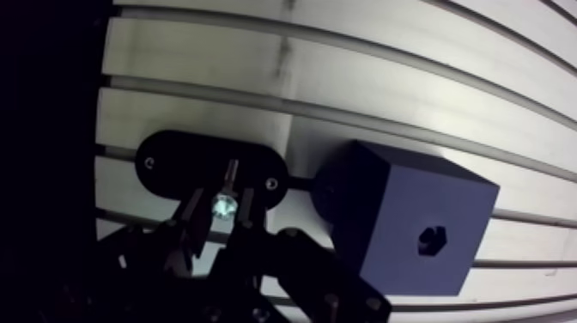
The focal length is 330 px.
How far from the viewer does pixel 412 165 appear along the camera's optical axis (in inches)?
6.34

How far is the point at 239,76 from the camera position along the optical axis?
0.204 metres

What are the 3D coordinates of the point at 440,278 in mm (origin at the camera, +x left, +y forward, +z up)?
(-92, 171, -64)

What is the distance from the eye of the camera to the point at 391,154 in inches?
7.40

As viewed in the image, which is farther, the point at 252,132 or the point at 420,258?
the point at 252,132

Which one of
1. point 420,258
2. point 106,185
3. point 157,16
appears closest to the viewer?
point 420,258

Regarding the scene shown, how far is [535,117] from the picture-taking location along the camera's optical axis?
222mm

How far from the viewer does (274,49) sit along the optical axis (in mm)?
201

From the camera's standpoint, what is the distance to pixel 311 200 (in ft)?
0.751

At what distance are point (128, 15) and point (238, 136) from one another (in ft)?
0.389

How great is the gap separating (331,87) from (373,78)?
30 mm

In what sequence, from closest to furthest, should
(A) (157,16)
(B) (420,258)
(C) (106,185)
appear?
(B) (420,258) < (A) (157,16) < (C) (106,185)

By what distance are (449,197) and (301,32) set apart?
137mm

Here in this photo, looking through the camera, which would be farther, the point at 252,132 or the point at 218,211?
the point at 252,132

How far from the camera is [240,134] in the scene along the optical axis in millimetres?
215

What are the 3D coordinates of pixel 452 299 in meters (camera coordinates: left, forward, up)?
(-0.157, 0.264, -0.121)

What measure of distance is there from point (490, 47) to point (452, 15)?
4.2cm

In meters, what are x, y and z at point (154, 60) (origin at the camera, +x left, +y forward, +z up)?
(0.086, 0.198, 0.073)

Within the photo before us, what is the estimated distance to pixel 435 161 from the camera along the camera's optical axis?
0.193 m

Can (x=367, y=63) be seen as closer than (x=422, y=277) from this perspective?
No

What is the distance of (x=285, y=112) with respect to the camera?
215 millimetres

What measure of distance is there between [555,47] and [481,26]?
93 mm

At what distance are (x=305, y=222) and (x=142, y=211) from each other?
4.71 inches
